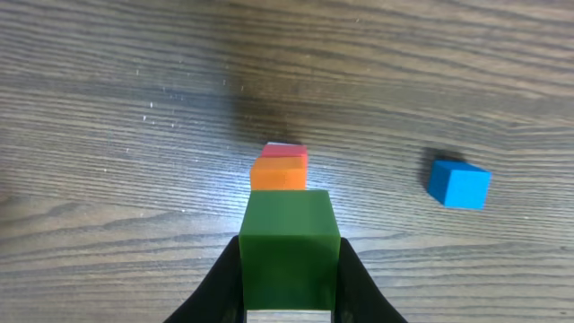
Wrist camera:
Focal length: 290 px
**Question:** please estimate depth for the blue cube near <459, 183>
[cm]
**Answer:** I'd say 19.0 cm.

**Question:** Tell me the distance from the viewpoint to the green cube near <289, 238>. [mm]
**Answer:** 83 mm or so.

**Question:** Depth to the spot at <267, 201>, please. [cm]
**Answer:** Close to 10.0 cm.

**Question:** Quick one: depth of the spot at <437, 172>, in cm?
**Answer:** Estimated at 20.7 cm.

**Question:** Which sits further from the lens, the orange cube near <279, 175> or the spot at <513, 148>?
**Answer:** The spot at <513, 148>.

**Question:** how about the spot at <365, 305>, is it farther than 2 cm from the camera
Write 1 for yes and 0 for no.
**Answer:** 1

